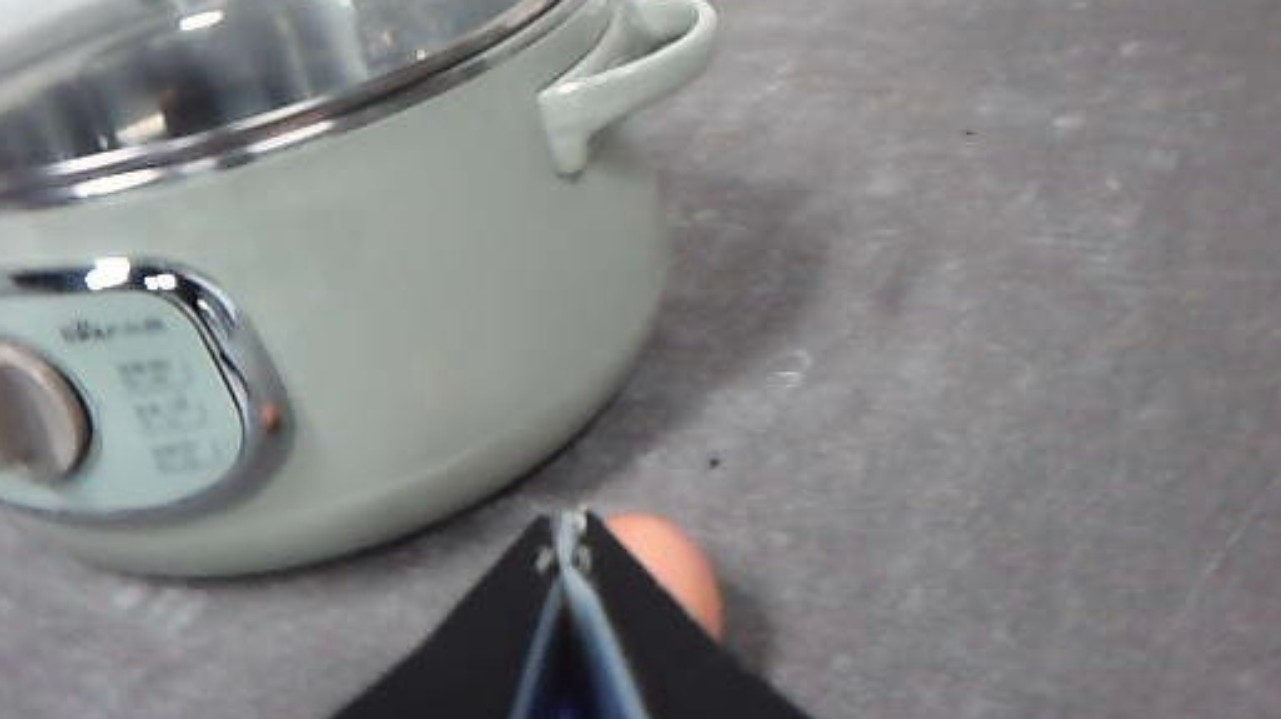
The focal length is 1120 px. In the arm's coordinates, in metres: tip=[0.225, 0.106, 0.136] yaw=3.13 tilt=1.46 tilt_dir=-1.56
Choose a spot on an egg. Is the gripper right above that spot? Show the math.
Egg: at (655, 540)
Where the gripper would land: below the image
Offset right in the image ≈ 0.006 m
Offset up in the image ≈ 0.106 m
Image right, in the arm's axes = (cos(yaw), sin(yaw)) = (cos(3.13), sin(3.13)) = (-1.000, 0.012)
Image up, in the arm's axes = (-sin(yaw), cos(yaw)) = (-0.012, -1.000)
Move = offset right × image right + offset up × image up = 0.006 × (-1.000, 0.012) + 0.106 × (-0.012, -1.000) = (-0.007, -0.106) m
Goal = tip + move = (0.225, 0.106) + (-0.007, -0.106) = (0.218, 0.000) m
Distance to move = √((-0.007)² + (-0.106)²) = 0.106 m
Lined up (within 0.02 m)? 0.106 ≥ 0.02, so no
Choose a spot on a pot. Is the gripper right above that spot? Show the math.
Pot: at (260, 240)
Where the gripper would land: below the image
Offset right in the image ≈ -0.076 m
Offset up in the image ≈ 0.139 m
Image right, in the arm's axes = (cos(yaw), sin(yaw)) = (cos(3.13), sin(3.13)) = (-1.000, 0.012)
Image up, in the arm's axes = (-sin(yaw), cos(yaw)) = (-0.012, -1.000)
Move = offset right × image right + offset up × image up = -0.076 × (-1.000, 0.012) + 0.139 × (-0.012, -1.000) = (0.074, -0.140) m
Goal = tip + move = (0.225, 0.106) + (0.074, -0.140) = (0.299, -0.034) m
Distance to move = √(0.074² + (-0.140)²) = 0.158 m
Lined up (within 0.02 m)? 0.158 ≥ 0.02, so no
